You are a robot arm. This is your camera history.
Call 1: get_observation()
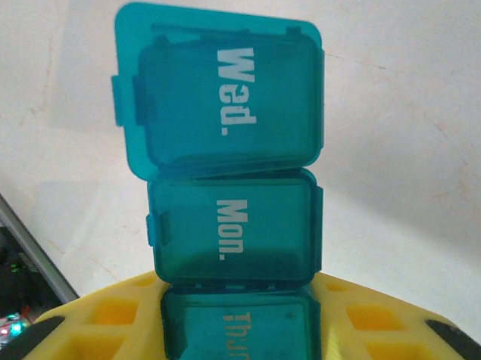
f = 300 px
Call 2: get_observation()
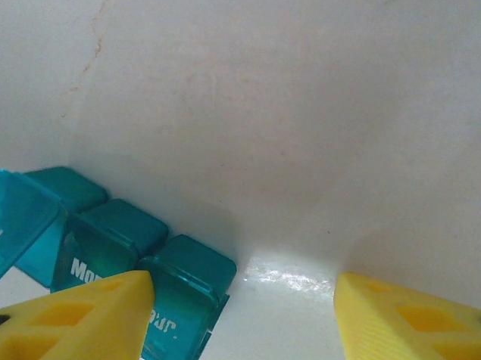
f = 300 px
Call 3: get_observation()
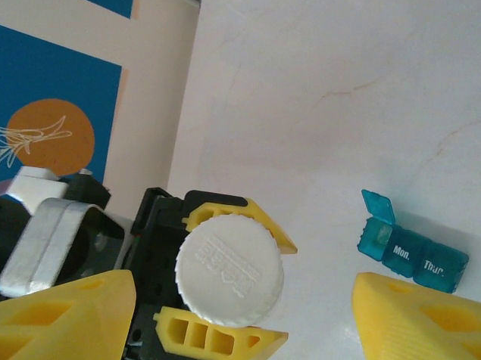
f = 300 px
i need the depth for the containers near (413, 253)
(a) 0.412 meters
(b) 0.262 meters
(b)
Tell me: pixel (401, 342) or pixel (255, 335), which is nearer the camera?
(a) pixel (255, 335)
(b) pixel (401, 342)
(b)
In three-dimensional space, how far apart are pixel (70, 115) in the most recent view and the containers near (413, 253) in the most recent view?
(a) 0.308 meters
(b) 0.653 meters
(b)
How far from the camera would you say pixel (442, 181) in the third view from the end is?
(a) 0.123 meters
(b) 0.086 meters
(a)
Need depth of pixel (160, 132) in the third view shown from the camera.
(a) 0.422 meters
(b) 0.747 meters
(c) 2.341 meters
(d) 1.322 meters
(b)
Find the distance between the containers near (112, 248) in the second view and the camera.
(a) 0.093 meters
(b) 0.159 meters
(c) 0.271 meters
(a)
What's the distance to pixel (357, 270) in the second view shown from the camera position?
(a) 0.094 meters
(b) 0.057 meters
(a)
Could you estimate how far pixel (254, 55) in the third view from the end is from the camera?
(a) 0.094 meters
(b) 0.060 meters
(b)
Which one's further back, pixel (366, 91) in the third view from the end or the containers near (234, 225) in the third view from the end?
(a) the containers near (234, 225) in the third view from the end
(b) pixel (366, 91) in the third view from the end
(b)
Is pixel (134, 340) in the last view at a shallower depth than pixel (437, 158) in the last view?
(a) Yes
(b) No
(a)
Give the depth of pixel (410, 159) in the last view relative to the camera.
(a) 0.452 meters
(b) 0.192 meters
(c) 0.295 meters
(c)
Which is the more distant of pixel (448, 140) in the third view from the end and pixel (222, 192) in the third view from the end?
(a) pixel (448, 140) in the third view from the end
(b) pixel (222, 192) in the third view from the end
(a)
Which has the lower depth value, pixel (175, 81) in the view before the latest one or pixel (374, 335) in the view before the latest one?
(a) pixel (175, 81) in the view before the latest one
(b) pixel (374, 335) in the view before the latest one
(b)
